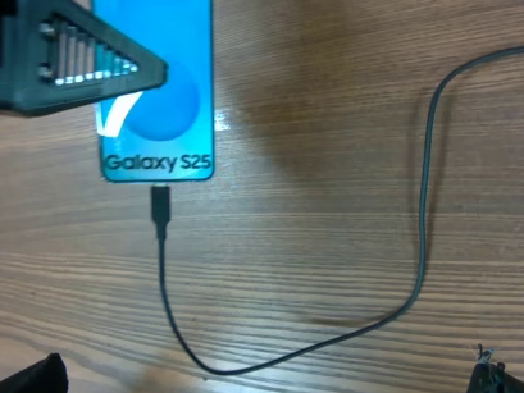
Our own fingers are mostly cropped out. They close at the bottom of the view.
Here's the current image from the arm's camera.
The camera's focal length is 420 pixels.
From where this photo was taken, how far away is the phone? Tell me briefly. I'd estimate 25.2 cm.
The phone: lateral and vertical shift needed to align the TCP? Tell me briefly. Just 6.9 cm to the left and 2.6 cm up.
